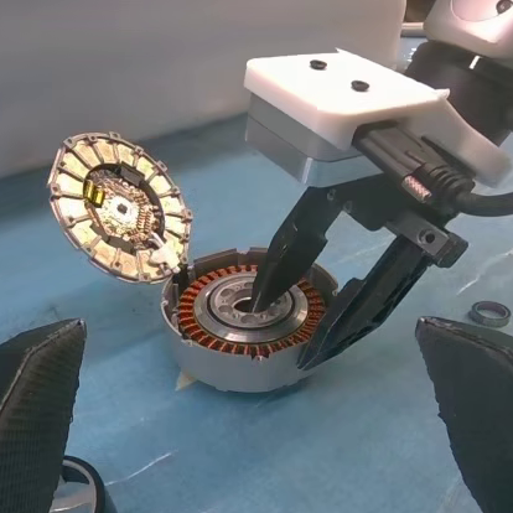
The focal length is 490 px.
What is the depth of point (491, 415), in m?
0.077
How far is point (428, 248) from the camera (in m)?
0.185
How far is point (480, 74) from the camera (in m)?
0.173
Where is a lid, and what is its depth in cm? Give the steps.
Location: (117, 201)
Edge pixels: (77, 135), (162, 279)
Apparent size = sqrt((162 - 77)^2 + (279 - 135)^2) = 167 px
Real size ≈ 8.8 cm
Distance = focal length * real size / apparent size = 490 * 8.8 / 167 = 25.8 cm
